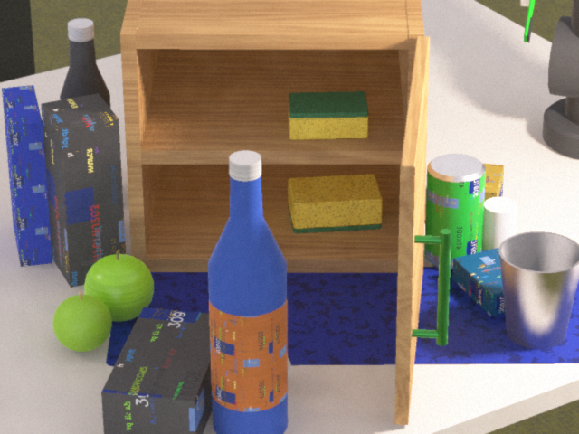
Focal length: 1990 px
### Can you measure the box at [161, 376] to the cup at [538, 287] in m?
0.41 m

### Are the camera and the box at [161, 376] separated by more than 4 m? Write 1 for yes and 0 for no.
0

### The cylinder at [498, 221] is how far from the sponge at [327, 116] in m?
0.23 m

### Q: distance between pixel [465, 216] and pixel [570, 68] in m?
0.34 m

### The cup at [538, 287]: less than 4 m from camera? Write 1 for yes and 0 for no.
1

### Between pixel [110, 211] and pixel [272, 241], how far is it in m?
0.37 m

